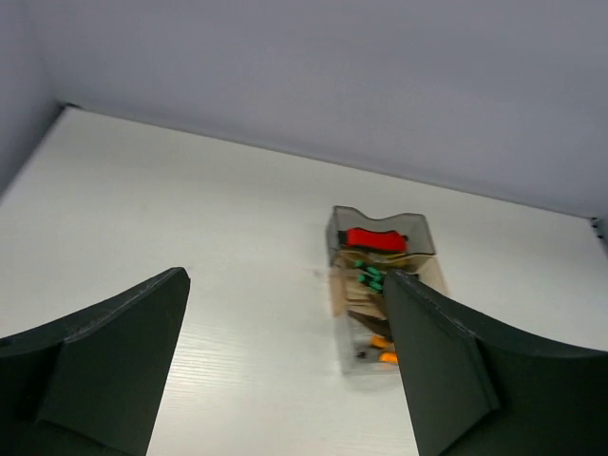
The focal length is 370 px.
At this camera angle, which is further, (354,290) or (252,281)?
(252,281)

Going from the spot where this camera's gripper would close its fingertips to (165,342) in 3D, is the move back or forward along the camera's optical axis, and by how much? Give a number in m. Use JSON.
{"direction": "back", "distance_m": 0.023}

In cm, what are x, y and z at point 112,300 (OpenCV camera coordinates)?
(-5.4, 1.9, 10.6)

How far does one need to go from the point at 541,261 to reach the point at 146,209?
0.735 metres

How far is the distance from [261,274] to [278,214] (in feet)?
0.409

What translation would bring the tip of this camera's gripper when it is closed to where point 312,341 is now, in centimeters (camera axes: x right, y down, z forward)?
(2.2, 13.4, 37.2)

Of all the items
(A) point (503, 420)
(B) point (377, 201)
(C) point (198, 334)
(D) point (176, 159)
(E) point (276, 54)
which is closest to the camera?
(A) point (503, 420)

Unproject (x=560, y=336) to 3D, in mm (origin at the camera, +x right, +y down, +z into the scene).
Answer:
(443, 174, 622)

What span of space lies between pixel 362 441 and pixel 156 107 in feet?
2.135

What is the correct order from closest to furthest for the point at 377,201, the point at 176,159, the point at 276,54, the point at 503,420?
the point at 503,420 → the point at 276,54 → the point at 176,159 → the point at 377,201

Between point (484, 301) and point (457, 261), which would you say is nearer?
point (484, 301)

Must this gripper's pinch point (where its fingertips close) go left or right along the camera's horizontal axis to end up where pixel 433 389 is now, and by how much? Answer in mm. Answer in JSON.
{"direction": "right", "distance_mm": 41}

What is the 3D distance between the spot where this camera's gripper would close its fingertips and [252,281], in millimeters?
417

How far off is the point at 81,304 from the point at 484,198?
77.6cm

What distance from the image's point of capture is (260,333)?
51.2 centimetres

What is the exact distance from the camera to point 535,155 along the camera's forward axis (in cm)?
72.9

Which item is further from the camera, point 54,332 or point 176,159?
point 176,159

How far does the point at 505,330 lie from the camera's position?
0.277 feet

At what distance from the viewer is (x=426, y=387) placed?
0.104m

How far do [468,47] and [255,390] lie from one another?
1.937 feet

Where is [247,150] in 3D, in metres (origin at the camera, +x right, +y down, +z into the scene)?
(-0.103, -0.163, 0.727)

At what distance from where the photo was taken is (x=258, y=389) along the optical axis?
46.8 centimetres

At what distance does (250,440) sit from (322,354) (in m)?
0.142

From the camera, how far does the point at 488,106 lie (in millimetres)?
650

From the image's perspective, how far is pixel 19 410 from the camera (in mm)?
62

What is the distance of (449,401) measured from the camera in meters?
0.088

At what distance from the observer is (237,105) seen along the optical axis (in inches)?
26.84
